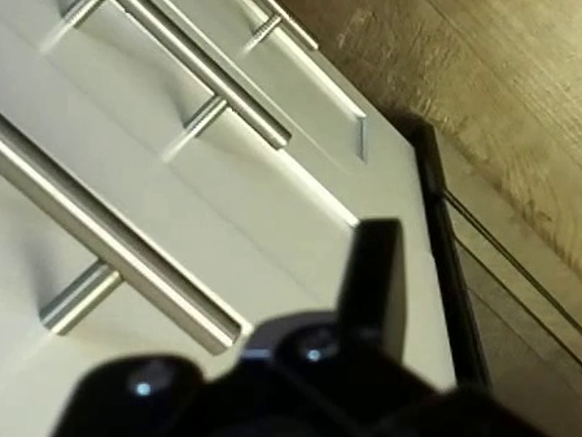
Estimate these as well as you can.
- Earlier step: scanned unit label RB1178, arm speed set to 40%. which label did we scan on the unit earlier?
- RB1178
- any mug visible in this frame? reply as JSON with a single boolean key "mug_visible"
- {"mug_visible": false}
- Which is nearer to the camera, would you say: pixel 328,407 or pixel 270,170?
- I'd say pixel 328,407.
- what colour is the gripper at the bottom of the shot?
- mostly black
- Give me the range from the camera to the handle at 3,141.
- Around 26.9 cm.
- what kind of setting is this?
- white drawers or cabinets, wood-look floor
